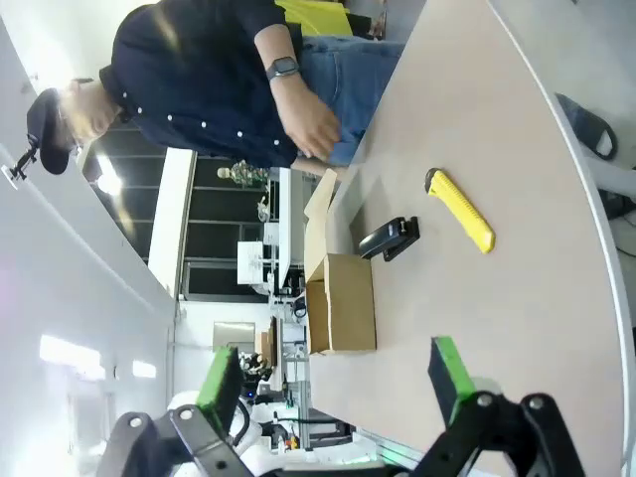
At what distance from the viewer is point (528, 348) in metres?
0.27

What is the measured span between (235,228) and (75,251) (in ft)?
13.13

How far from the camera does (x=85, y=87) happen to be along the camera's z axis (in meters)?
0.69

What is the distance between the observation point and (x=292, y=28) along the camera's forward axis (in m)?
0.71

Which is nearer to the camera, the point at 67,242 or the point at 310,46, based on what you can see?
the point at 310,46

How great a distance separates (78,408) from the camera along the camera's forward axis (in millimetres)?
2296

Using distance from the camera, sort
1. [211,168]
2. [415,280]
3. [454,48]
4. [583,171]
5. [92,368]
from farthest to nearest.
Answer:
[211,168] → [92,368] → [415,280] → [454,48] → [583,171]

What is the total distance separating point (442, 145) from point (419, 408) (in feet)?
1.16

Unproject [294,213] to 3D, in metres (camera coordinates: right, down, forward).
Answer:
(-0.147, -0.205, 2.240)

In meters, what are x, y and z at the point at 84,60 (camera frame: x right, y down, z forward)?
(-2.705, -2.157, 3.161)

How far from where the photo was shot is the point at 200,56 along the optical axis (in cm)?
68.0

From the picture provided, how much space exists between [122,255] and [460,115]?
4.04m

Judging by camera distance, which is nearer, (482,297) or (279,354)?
(482,297)

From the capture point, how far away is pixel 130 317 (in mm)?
3851

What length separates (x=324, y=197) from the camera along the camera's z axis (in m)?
0.78

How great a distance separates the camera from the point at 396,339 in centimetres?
55.2

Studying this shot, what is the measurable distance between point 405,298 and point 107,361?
3.54m

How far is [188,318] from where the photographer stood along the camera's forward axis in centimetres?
588.4

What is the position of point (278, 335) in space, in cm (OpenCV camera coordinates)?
(-28.6, 65.0, 254.8)

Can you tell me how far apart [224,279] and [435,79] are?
6.15 meters

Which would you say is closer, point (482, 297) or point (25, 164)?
point (482, 297)

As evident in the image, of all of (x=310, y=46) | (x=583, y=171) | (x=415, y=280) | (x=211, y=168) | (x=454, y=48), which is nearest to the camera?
(x=583, y=171)

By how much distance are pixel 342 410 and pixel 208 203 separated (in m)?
6.09
